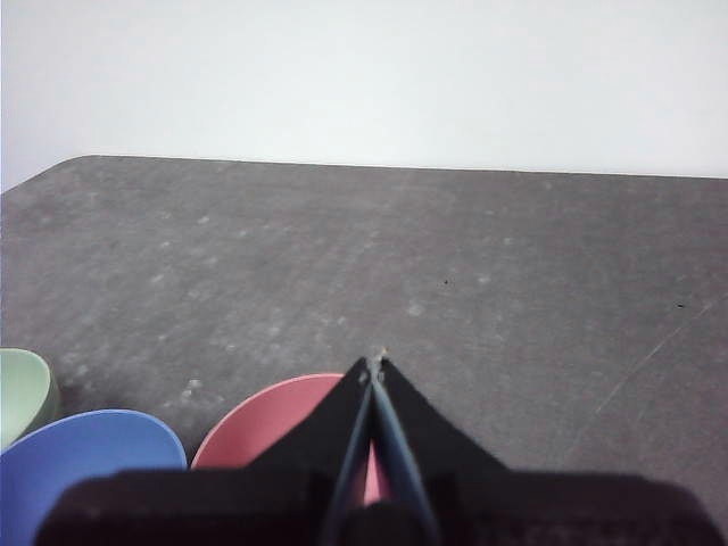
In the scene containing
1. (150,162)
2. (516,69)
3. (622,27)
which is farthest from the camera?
(150,162)

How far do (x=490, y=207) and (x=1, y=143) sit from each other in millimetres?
987

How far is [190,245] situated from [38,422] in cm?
33.6

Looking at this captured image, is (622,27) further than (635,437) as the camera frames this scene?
Yes

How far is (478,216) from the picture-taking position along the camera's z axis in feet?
2.18

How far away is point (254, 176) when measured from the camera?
2.730ft

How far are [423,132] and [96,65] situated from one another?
570mm

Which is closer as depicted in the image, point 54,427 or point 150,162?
point 54,427

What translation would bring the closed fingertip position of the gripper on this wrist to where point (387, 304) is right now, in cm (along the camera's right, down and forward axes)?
(1.5, 0.9, 40.5)

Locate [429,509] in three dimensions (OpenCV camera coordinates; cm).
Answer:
(0.8, 3.3, 7.1)

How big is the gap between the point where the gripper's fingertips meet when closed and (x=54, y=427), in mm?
318

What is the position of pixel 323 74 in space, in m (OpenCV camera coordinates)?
(-0.074, -0.294, 0.766)

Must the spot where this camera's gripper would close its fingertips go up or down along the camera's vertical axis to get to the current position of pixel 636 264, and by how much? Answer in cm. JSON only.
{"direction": "up", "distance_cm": 3.3}

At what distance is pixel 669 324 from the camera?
0.47m

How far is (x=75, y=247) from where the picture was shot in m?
0.70

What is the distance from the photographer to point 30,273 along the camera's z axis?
25.82 inches

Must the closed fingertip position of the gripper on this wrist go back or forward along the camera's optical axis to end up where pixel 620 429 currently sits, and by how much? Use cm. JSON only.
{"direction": "forward", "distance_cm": 25.6}

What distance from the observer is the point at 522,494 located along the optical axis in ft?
0.18

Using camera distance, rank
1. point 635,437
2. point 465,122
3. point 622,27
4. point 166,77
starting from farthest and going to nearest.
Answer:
point 166,77 → point 465,122 → point 622,27 → point 635,437

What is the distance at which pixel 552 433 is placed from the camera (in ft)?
1.29

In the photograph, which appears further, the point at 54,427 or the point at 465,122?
the point at 465,122

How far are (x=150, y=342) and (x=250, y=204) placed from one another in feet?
0.95

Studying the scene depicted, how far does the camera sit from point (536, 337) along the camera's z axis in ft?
1.56

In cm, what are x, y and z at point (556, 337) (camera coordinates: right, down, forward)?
(16.9, 6.1, 47.4)

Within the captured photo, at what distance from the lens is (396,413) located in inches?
3.84

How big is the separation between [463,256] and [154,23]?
0.61m

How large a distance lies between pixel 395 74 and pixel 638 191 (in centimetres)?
36.7
